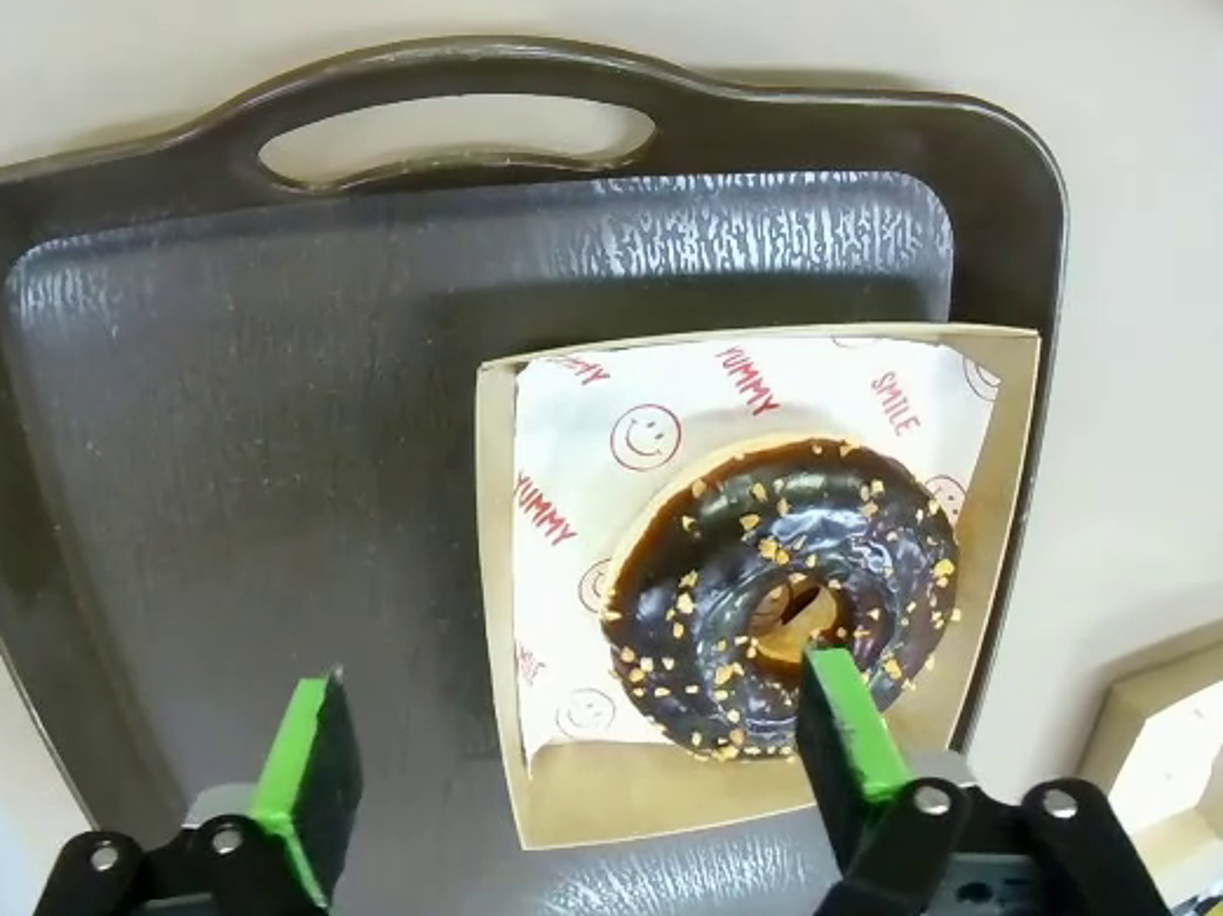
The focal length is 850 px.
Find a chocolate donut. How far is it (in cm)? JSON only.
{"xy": [815, 517], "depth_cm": 19.2}
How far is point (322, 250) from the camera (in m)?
0.19
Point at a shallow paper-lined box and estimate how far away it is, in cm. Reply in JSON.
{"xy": [588, 792], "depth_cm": 23.2}
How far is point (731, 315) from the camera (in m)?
0.21
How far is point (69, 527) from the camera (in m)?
0.21
